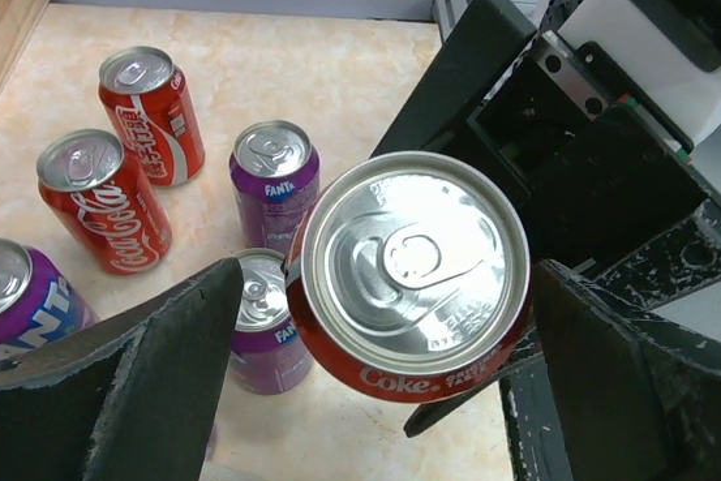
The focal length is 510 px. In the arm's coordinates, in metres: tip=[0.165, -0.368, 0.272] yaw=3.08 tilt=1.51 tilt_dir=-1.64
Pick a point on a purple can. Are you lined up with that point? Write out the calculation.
Purple can: pixel (18, 304)
Where the gripper would land, going straight down: (386, 273)
Gap right in the image ≈ -0.199 m
Gap up in the image ≈ 0.049 m (as if seen from straight overhead; perspective puts the point's pixel below the landing spot)
Image right, in the arm's axes = (cos(yaw), sin(yaw)) = (cos(3.08), sin(3.08)) = (-0.998, 0.062)
Image up, in the arm's axes = (-sin(yaw), cos(yaw)) = (-0.062, -0.998)
Move = gap right × image right + gap up × image up = -0.199 × (-0.998, 0.062) + 0.049 × (-0.062, -0.998) = (0.196, -0.061) m
Target = tip + move = (0.165, -0.368) + (0.196, -0.061) = (0.361, -0.429) m
Length of the move = √(0.196² + (-0.061)²) = 0.205 m
Lined up (within 0.02 m)? 0.205 ≥ 0.02, so no
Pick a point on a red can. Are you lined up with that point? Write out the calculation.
Red can: pixel (144, 90)
Where the gripper would land, going straight down: (386, 273)
Gap right in the image ≈ -0.177 m
Gap up in the image ≈ 0.220 m
Image right, in the arm's axes = (cos(yaw), sin(yaw)) = (cos(3.08), sin(3.08)) = (-0.998, 0.062)
Image up, in the arm's axes = (-sin(yaw), cos(yaw)) = (-0.062, -0.998)
Move = gap right × image right + gap up × image up = -0.177 × (-0.998, 0.062) + 0.220 × (-0.062, -0.998) = (0.163, -0.231) m
Target = tip + move = (0.165, -0.368) + (0.163, -0.231) = (0.328, -0.599) m
Length of the move = √(0.163² + (-0.231)²) = 0.283 m
Lined up (within 0.02 m)? 0.283 ≥ 0.02, so no
